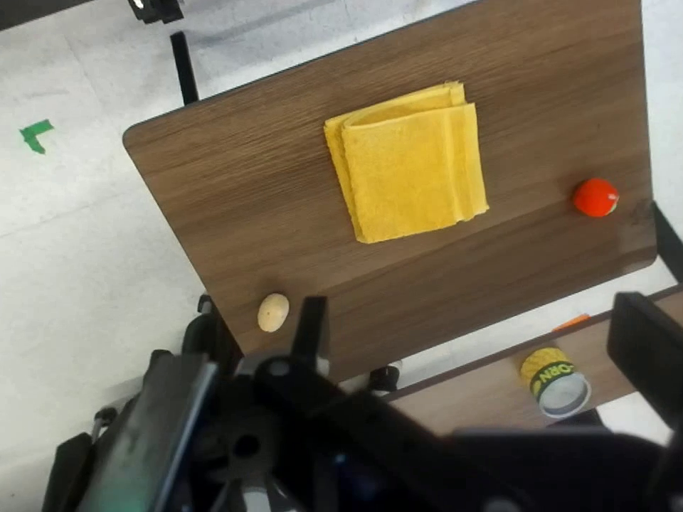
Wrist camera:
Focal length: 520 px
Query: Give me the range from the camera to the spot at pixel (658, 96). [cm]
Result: ~129.3 centimetres.
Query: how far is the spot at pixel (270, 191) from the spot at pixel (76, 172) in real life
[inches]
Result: ~33.2 inches.
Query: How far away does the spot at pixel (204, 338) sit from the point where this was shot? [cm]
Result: ~137.6 centimetres.
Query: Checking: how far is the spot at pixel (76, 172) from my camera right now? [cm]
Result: ~128.8 centimetres.
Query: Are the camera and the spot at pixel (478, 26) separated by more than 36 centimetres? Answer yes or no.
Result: Yes.
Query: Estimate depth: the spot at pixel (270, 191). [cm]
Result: ~64.7 centimetres.
